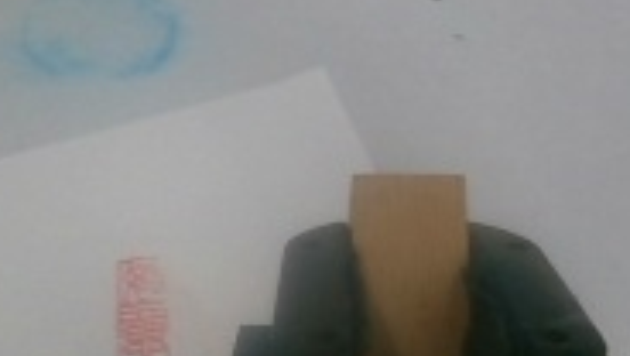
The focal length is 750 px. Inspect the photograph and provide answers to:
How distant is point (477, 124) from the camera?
239mm

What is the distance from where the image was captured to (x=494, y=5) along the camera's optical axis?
268 mm

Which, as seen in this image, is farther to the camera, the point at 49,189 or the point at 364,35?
the point at 364,35

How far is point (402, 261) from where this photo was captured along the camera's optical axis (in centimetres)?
10.3

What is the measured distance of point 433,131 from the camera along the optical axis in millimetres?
236

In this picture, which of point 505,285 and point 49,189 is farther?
point 49,189

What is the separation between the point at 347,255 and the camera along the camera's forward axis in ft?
0.333

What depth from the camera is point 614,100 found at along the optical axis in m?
0.249

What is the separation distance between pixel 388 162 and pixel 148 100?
7.5cm

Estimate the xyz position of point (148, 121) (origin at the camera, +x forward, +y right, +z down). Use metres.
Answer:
(0.230, -0.050, -0.016)

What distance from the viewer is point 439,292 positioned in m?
0.100

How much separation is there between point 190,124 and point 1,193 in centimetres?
5.7

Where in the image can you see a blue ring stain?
[101,25]

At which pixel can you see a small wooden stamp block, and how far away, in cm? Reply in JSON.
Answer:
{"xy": [409, 292], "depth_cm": 10.1}

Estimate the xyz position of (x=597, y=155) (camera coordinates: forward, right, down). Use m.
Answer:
(0.237, 0.090, -0.007)

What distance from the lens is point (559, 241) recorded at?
8.60 inches

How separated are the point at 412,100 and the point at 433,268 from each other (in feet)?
0.478

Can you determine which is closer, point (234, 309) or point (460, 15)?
point (234, 309)

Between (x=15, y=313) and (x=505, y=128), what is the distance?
0.507 feet
